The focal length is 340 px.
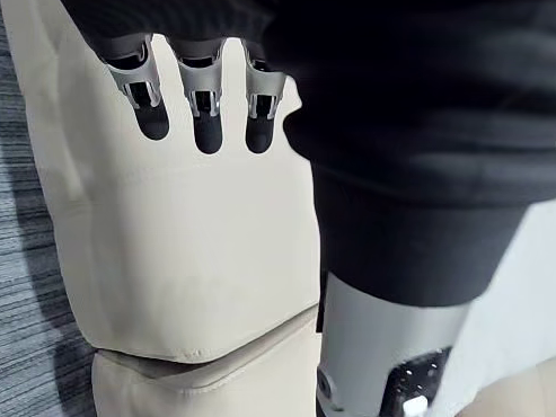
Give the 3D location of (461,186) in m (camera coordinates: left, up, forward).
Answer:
(-0.029, 0.004, 0.055)

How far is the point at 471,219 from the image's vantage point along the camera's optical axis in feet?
0.19

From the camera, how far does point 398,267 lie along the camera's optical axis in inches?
2.43

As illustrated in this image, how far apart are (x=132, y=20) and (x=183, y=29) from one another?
13mm

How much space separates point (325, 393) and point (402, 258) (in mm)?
48

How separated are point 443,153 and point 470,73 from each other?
12 millimetres

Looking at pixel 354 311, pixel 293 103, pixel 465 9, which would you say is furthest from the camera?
pixel 293 103

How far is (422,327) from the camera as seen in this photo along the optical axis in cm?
6.8

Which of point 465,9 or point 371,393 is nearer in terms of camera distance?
point 465,9

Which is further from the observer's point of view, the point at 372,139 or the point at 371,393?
the point at 371,393

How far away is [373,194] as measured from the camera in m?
0.06

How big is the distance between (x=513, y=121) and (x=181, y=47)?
104mm

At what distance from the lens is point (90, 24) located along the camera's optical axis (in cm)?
8.6

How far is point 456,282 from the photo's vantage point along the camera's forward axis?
0.209ft

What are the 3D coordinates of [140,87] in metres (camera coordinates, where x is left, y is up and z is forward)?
(0.058, 0.051, 0.141)

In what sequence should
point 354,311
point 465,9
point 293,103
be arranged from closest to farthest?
point 465,9 → point 354,311 → point 293,103

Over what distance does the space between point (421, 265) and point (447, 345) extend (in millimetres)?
26

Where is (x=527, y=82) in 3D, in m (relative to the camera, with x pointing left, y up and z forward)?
(-0.037, 0.019, 0.050)

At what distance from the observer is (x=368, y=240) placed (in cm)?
6.3

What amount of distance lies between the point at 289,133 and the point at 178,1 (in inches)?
1.56

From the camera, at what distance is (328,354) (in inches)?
3.29

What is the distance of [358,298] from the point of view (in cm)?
6.9

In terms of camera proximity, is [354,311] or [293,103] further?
[293,103]
